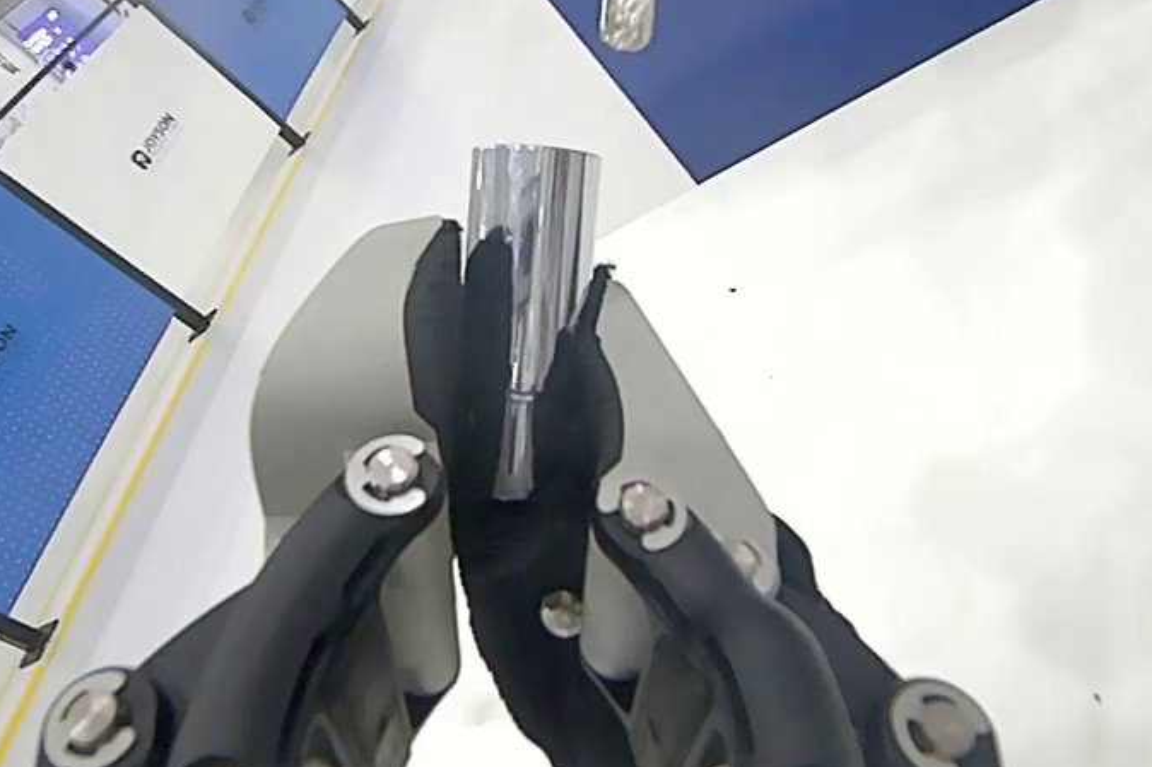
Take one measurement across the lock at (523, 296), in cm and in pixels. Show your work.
Physical size ≈ 5.0 cm
Edge pixels: (507, 500), (536, 144)
Size in pixels = √((536 − 507)² + (500 − 144)²) = 357 px
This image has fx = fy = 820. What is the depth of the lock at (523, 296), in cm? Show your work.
Depth = focal length × physical size ÷ size in pixels = 820 × 5.0 ÷ 357 = 11.5 cm
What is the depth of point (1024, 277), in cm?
42.5
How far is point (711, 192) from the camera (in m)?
0.66
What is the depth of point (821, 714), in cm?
6.9
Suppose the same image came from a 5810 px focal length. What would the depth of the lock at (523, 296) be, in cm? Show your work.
Depth = focal length × physical size ÷ size in pixels = 5810 × 5.0 ÷ 357 = 81.4 cm
